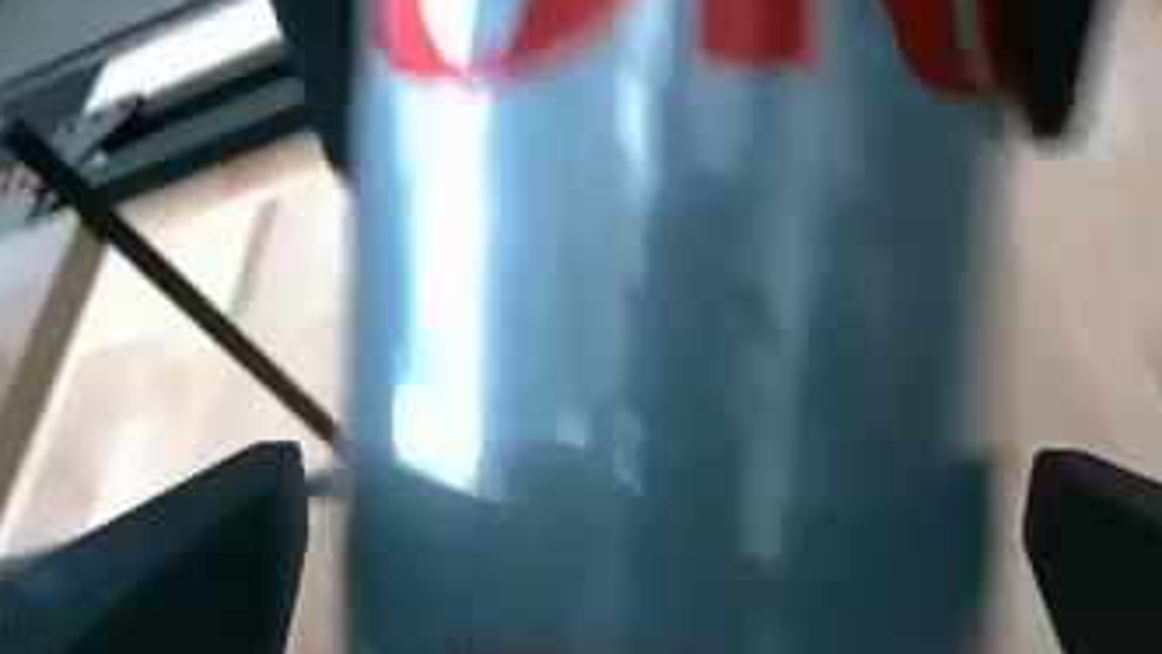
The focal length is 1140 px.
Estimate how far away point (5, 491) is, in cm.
26.5
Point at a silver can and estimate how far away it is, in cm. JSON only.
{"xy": [677, 131], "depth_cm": 8.3}
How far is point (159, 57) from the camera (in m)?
0.72
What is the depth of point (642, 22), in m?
0.08
